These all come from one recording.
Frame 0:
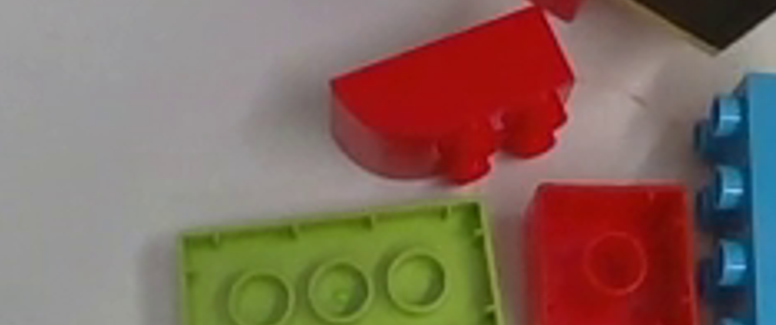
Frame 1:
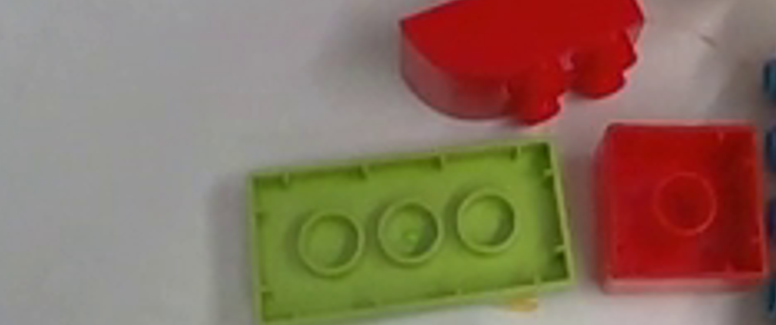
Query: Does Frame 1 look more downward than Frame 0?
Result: yes
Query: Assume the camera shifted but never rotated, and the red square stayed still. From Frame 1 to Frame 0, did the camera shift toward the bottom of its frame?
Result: no
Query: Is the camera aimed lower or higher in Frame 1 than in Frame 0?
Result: lower
